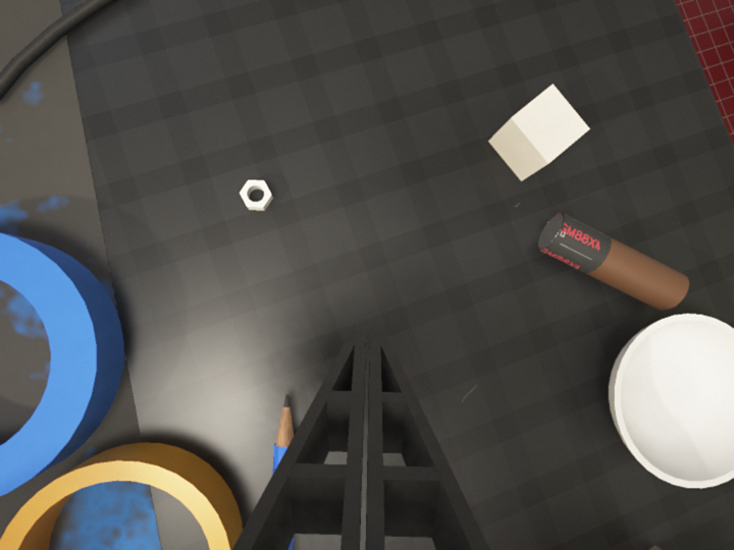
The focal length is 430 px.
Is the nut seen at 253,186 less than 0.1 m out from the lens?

nope

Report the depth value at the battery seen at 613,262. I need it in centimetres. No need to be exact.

About 20 cm from the camera.

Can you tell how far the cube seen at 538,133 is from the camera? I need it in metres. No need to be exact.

It's roughly 0.20 m from the lens.

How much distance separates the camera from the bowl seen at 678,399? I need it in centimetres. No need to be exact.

Its depth is about 22 cm.

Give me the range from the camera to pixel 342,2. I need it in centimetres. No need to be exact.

I'd say 22 cm.

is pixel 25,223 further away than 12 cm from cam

yep

